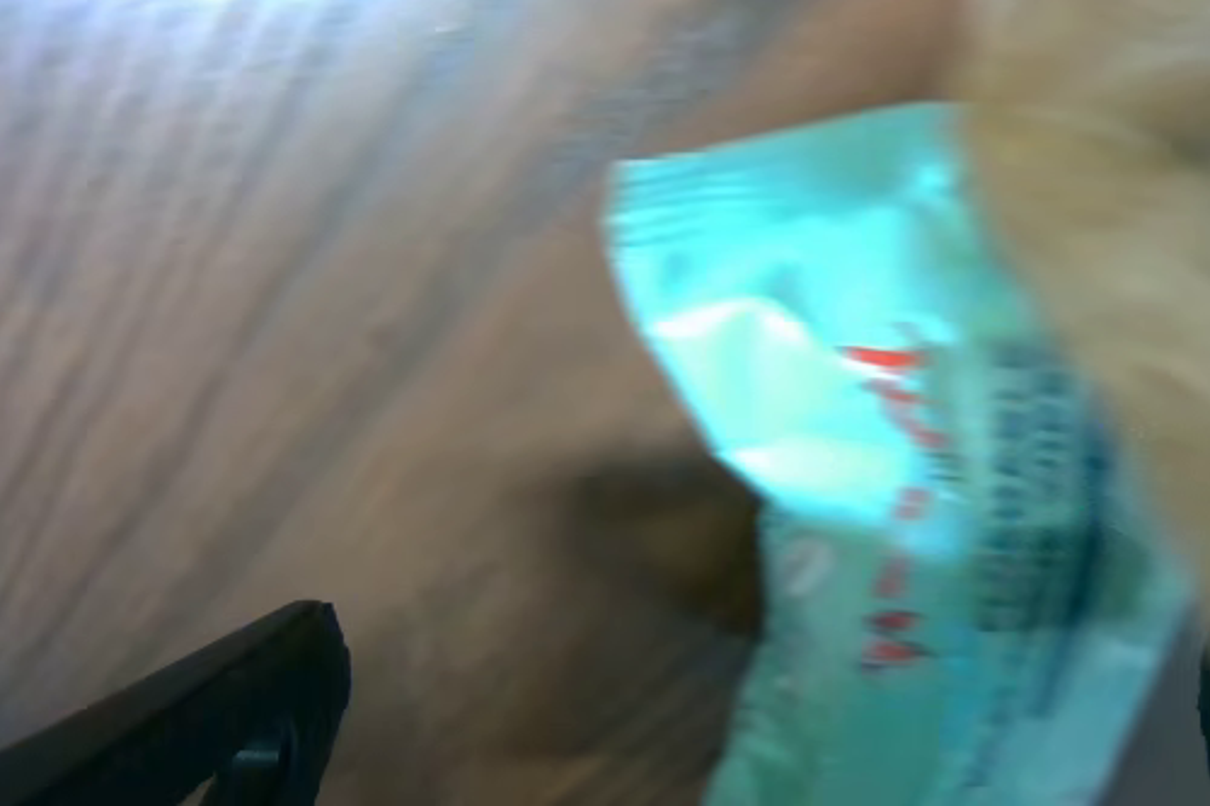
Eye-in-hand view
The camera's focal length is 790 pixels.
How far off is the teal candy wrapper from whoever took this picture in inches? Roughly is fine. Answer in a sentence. The distance from the camera to the teal candy wrapper is 3 inches.
